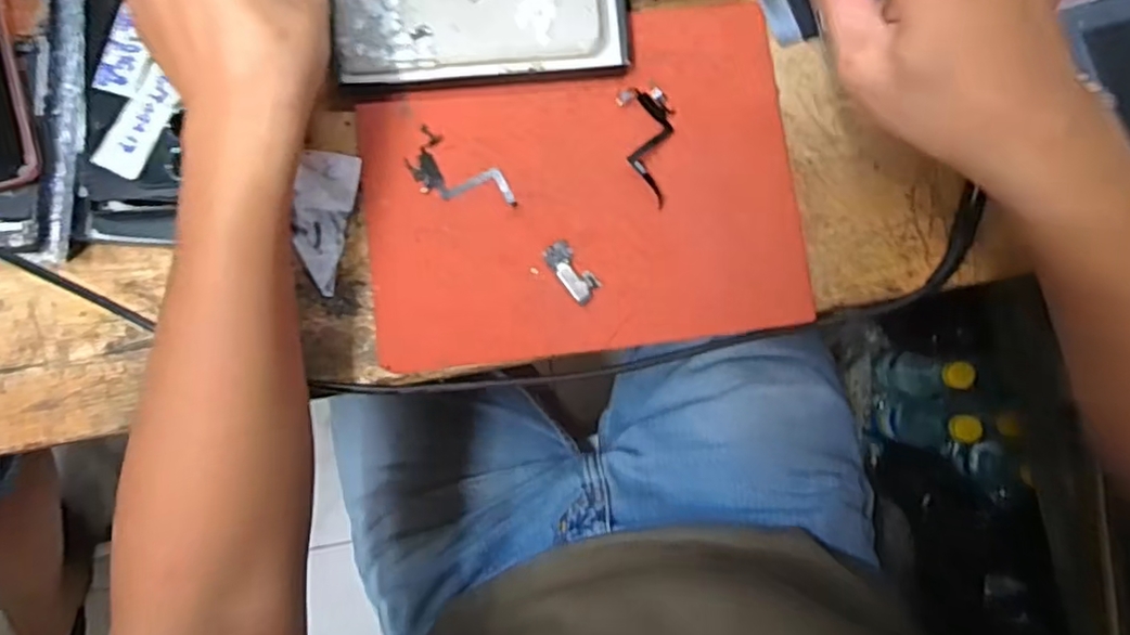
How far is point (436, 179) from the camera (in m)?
0.424
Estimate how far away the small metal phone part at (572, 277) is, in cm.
41.4
